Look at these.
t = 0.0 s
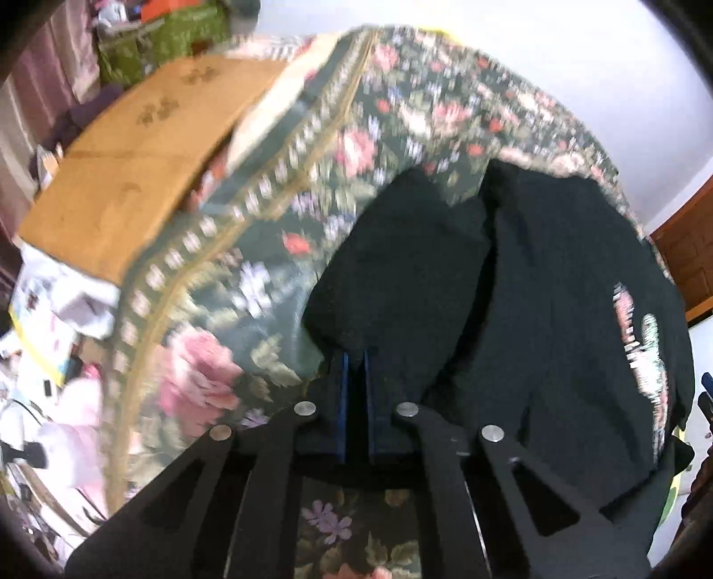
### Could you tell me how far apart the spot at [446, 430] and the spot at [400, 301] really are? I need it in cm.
8.2 cm

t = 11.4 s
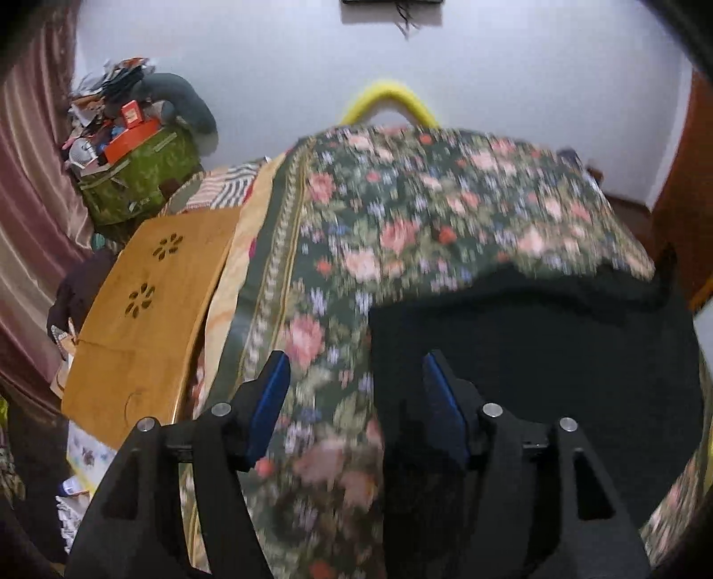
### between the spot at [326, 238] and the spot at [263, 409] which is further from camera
The spot at [326, 238]

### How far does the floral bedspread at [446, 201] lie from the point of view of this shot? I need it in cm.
39.3 cm

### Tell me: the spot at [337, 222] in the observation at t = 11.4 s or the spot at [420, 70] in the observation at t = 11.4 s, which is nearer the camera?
The spot at [337, 222] in the observation at t = 11.4 s

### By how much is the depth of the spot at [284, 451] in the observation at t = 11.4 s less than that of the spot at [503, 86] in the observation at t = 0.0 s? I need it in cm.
19.4 cm

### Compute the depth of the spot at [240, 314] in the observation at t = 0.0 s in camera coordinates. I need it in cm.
13.8 cm

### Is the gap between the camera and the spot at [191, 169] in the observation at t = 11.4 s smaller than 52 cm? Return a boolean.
False

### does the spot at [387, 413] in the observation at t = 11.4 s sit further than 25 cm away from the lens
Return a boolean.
False

